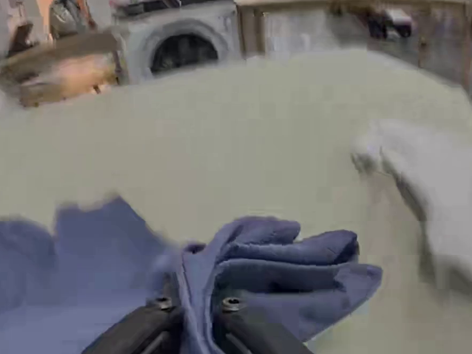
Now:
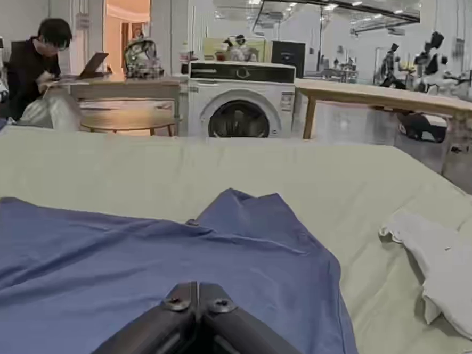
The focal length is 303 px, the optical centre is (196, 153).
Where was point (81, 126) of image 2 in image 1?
[21, 105]
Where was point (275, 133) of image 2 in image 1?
[224, 56]
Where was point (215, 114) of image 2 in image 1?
[156, 53]
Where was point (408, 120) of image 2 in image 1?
[369, 19]
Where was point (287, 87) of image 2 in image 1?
[228, 7]
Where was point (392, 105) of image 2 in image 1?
[348, 5]
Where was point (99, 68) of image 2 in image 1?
[28, 41]
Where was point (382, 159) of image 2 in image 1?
[346, 62]
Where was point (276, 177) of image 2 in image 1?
[215, 109]
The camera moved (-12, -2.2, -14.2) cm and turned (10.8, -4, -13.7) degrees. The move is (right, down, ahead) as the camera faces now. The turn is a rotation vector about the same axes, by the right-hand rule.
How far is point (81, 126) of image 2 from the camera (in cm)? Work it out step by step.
Match in image 1: (21, 105)
Lens distortion: too large to triangulate
Depth ≈ 195.4 cm
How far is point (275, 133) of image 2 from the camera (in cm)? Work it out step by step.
Match in image 1: (224, 56)
Lens distortion: small
With the camera's turn undone = (224, 56) rotated by (-10.8, 4, 13.7) degrees = (259, 126)
Disparity in x = 259 - 275 = -16 px
Pixels from centre = 259 - 196 = 63 px
Depth = (focal length · move right - pixels from centre · move ahead) / disparity = (303 · (-12) - 63 · (-14.2)) / (-16) = (-3636 - (-894.6)) / (-16) = -2741.4 / (-16) = 171.3 cm
